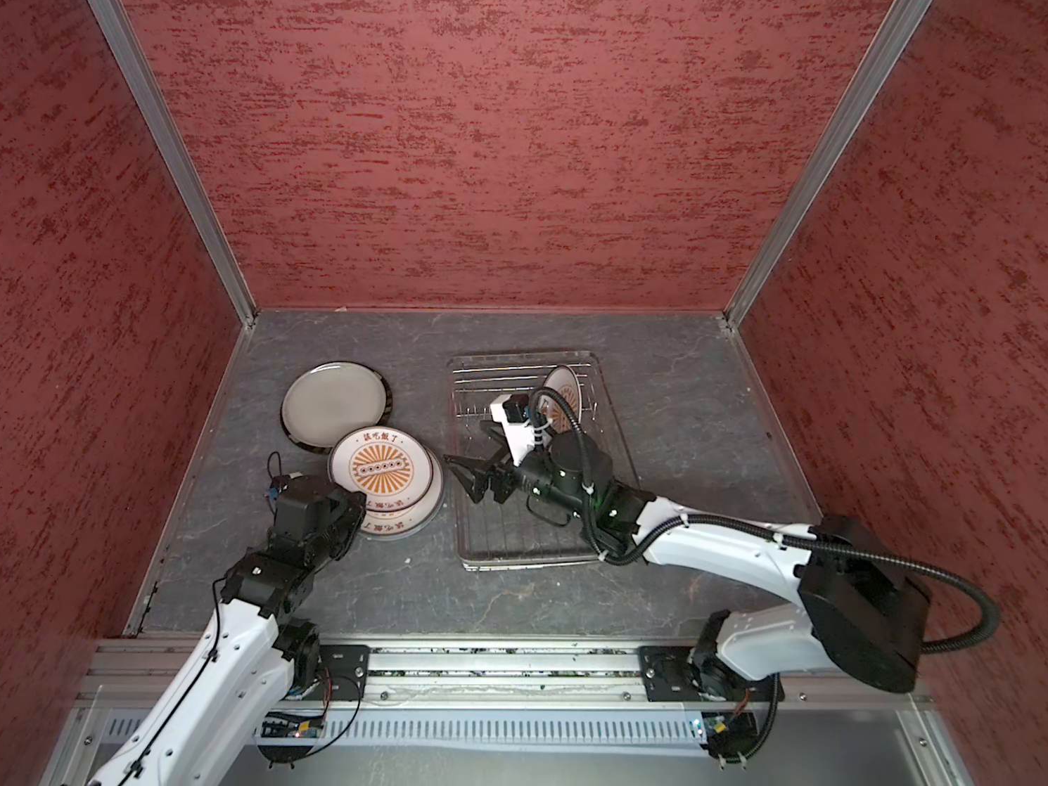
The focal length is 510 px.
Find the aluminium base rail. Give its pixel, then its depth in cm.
(493, 685), 74.5 cm
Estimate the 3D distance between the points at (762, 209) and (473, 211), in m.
0.607
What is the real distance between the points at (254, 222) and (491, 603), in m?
0.893
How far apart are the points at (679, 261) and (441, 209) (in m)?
0.560
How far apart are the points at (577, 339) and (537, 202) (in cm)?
33.9
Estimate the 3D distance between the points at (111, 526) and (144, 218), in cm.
51.7
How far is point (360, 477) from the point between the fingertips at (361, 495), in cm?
3.3
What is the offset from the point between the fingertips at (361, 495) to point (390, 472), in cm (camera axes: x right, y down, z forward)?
4.0, -2.6, 4.9
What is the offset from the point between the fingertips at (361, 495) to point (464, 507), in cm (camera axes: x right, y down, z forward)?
16.9, 3.9, 6.2
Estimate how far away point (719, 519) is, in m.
0.541
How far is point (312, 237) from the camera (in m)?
1.120
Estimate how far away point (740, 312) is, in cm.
125.8
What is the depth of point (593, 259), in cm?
116.3
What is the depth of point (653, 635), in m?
0.796
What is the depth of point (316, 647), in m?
0.683
